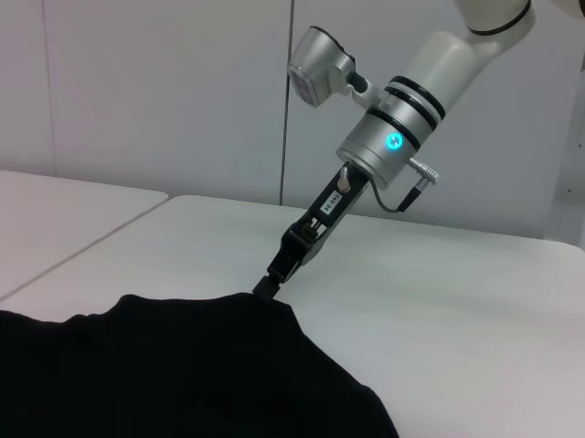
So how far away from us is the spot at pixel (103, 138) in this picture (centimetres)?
86.1
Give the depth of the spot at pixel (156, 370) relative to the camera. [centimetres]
39.7
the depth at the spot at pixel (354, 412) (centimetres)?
36.1
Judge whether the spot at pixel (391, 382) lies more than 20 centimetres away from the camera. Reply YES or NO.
YES
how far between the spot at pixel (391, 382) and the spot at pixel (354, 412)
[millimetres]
67
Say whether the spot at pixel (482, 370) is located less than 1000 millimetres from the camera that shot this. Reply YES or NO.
YES
